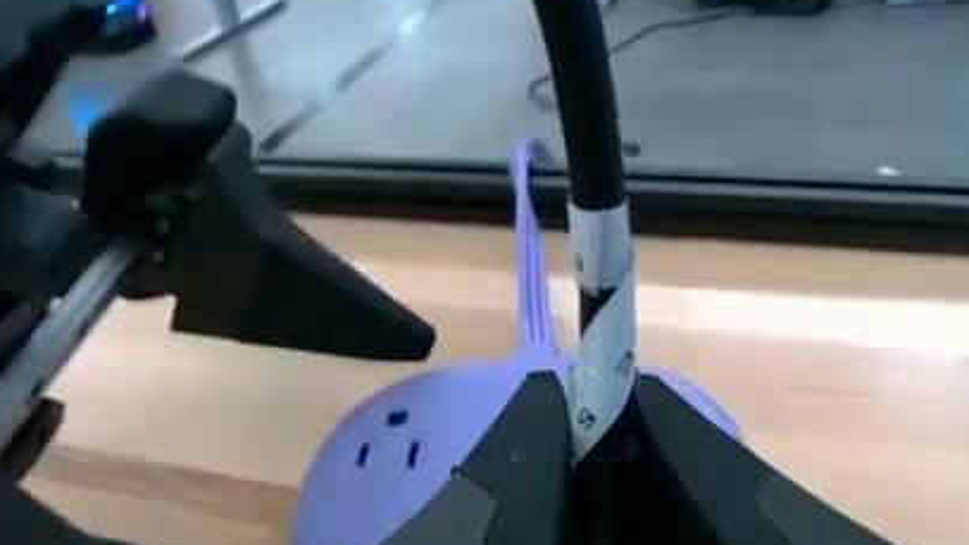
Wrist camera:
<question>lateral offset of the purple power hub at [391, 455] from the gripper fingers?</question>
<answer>From here, 4.2 cm left.</answer>
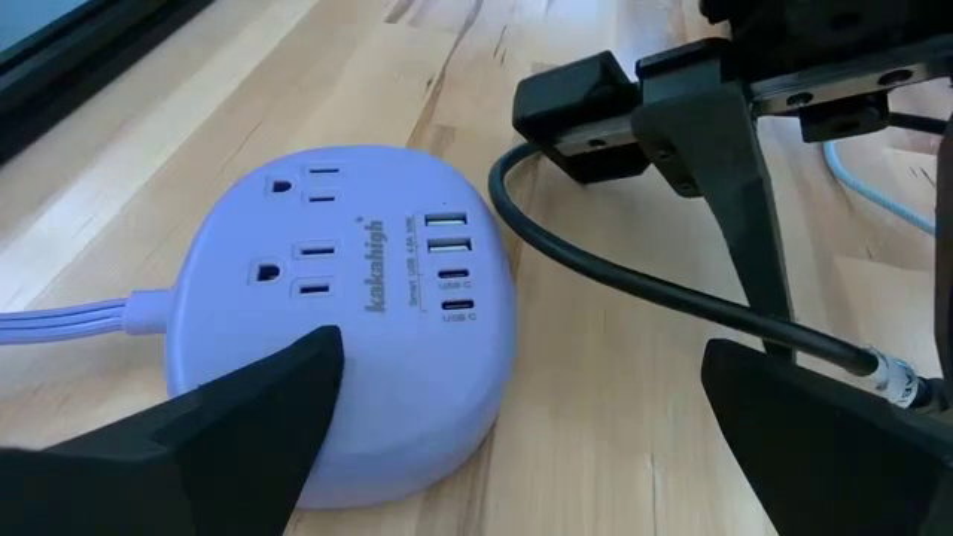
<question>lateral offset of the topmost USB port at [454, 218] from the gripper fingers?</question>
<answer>From here, 1.8 cm left.</answer>
